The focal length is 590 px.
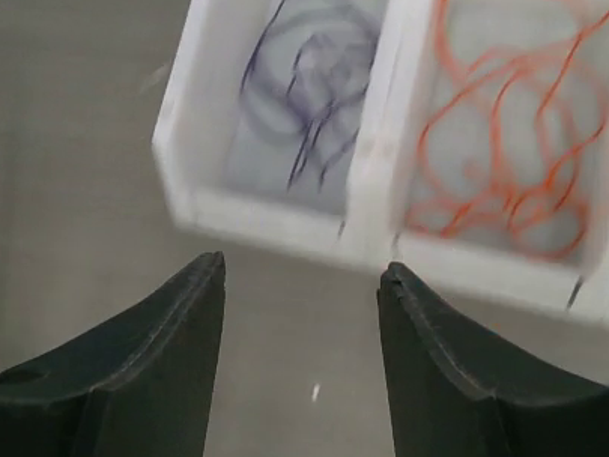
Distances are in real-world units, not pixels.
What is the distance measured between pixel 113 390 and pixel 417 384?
51mm

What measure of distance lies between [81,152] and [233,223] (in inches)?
6.01

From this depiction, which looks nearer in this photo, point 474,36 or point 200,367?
point 200,367

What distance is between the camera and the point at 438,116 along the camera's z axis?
13.74 inches

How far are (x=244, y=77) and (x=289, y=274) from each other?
0.133 m

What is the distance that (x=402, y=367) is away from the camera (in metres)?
0.114

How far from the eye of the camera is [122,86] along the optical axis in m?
0.414

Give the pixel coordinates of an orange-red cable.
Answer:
[519, 98]

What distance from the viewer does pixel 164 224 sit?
1.290ft

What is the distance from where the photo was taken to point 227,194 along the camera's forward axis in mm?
378

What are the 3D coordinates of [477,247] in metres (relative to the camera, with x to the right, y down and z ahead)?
(0.098, 0.010, 0.334)

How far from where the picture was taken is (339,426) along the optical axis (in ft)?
1.144

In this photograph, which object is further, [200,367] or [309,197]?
[309,197]

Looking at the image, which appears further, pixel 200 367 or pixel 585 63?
pixel 585 63

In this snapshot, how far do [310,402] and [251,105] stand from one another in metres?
0.190

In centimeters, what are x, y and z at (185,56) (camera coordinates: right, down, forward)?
(-6.6, -9.6, 32.5)

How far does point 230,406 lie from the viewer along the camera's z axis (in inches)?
14.46

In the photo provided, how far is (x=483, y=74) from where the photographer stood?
34.4cm

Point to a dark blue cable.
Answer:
(309, 89)
